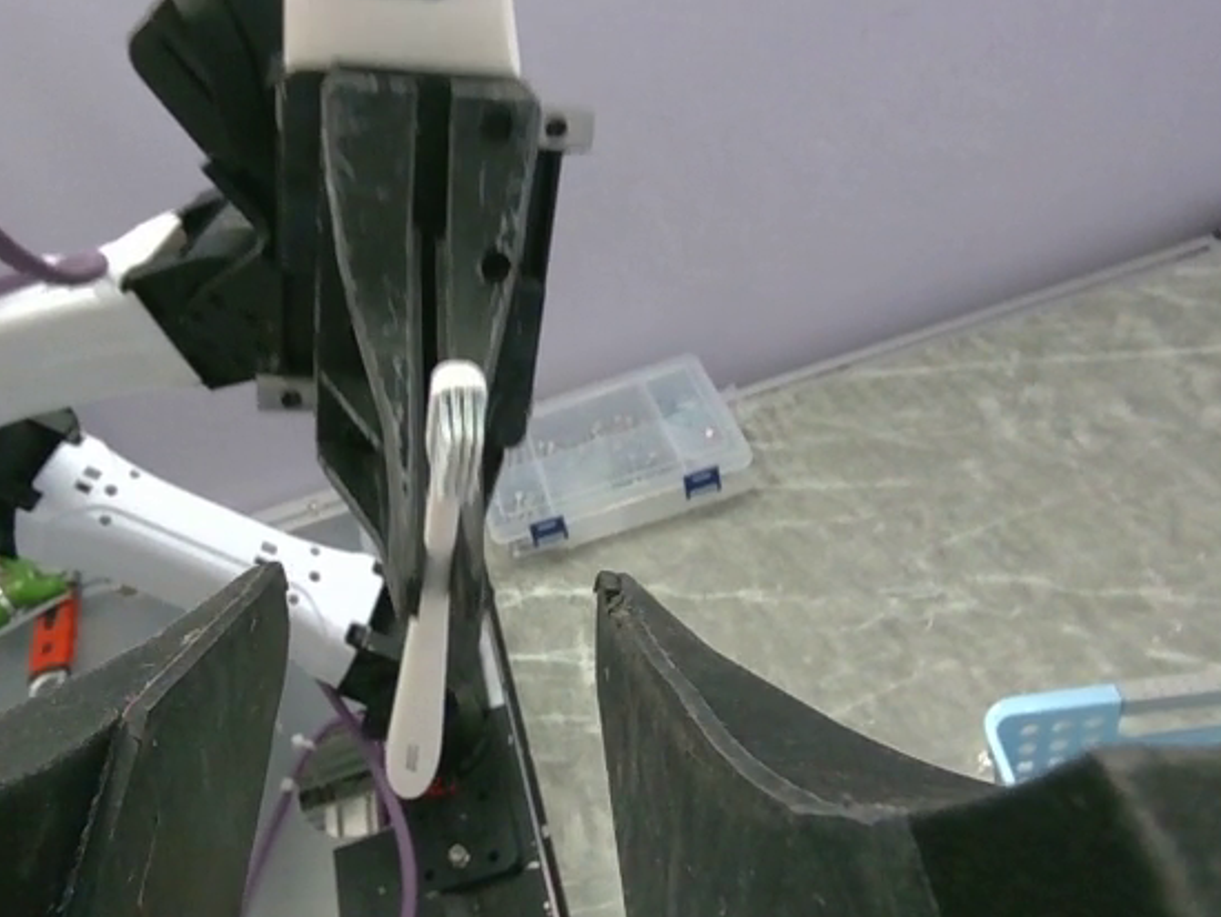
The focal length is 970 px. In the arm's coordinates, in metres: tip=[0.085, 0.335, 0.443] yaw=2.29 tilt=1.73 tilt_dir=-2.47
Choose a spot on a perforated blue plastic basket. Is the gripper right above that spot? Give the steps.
Perforated blue plastic basket: at (1046, 729)
Where the gripper would land: below the image
Gap right in the image: about 0.194 m
Gap up in the image: about 0.174 m
Image right, in the arm's axes = (cos(yaw), sin(yaw)) = (cos(2.29), sin(2.29)) = (-0.659, 0.752)
Image up, in the arm's axes = (-sin(yaw), cos(yaw)) = (-0.752, -0.659)
Move = gap right * image right + gap up * image up = 0.194 * (-0.659, 0.752) + 0.174 * (-0.752, -0.659) = (-0.259, 0.031) m
Goal = tip + move = (0.085, 0.335) + (-0.259, 0.031) = (-0.174, 0.366) m
Length of the move = sqrt((-0.259)^2 + 0.031^2) = 0.261 m
Lined up (within 0.02 m)? 0.261 >= 0.02, so no
